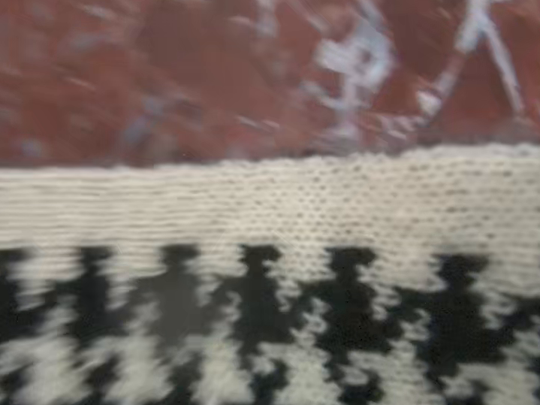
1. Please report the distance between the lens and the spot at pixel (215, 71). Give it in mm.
136
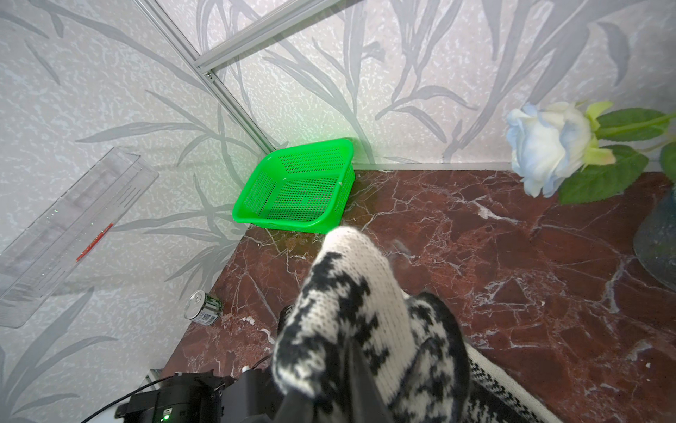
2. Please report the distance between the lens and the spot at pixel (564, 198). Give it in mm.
221
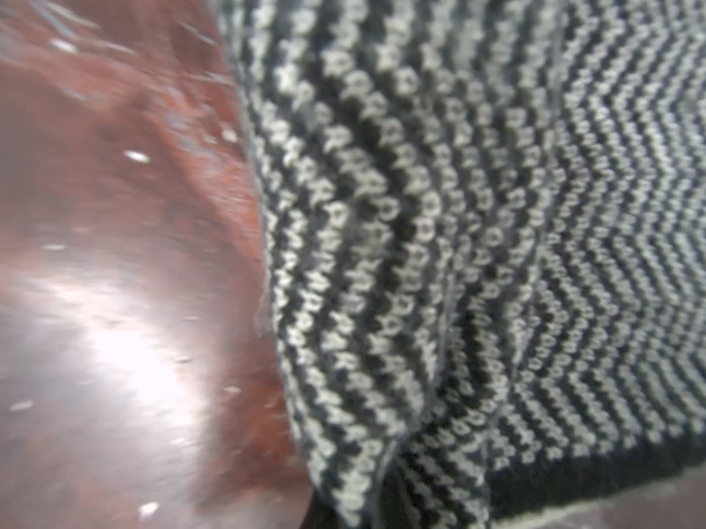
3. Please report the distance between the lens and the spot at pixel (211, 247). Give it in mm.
90
